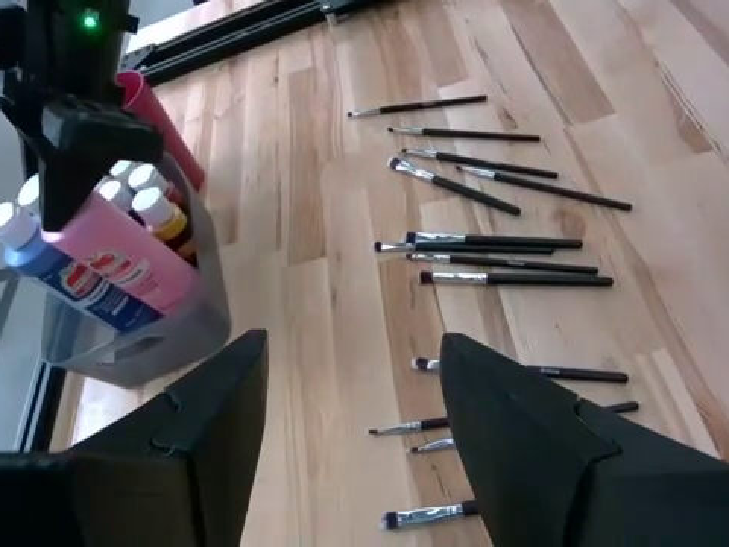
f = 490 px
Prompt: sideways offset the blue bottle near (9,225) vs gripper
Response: Left by 225 mm.

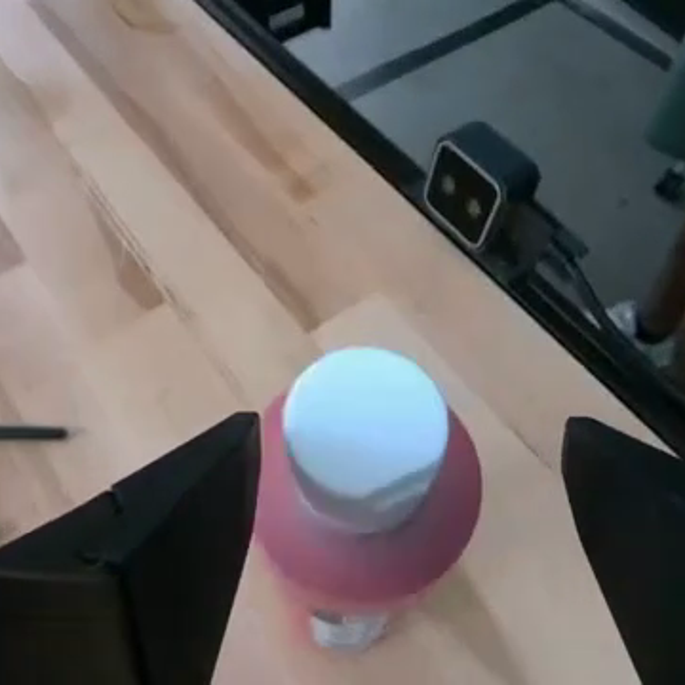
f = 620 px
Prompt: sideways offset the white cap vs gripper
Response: Left by 9 mm.

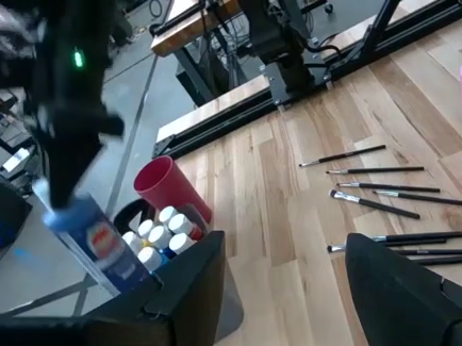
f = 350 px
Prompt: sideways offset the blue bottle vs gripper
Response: Left by 176 mm.

